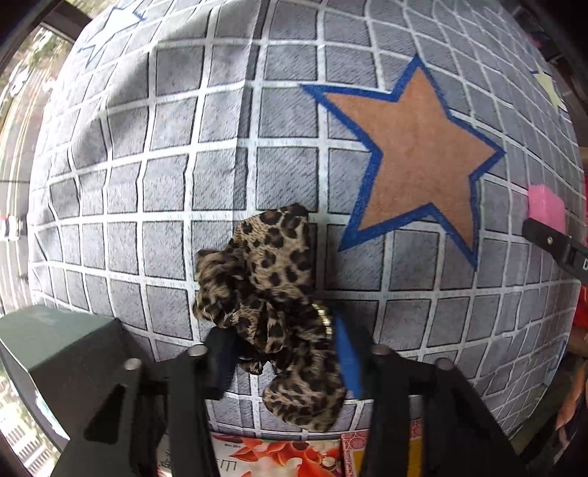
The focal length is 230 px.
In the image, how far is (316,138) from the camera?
98mm

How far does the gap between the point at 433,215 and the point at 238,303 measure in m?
0.108

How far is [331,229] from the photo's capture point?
106 millimetres

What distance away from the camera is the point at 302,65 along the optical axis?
91mm

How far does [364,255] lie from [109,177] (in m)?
0.159

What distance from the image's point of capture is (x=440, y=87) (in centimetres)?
8.7

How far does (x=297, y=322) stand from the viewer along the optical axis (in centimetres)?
10.6

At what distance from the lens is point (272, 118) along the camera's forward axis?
0.318 ft

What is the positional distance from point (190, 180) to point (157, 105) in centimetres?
5.7

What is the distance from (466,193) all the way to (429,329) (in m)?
0.084

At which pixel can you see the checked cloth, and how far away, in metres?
(220, 176), 0.103 metres

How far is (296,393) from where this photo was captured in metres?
0.095

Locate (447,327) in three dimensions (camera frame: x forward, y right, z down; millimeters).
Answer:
(110, 100, 48)

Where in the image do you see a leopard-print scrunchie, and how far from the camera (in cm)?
(265, 289), 10.1 cm

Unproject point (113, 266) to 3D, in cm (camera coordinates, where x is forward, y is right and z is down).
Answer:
(11.4, -11.4, 1.0)

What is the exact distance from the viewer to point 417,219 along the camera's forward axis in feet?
0.334
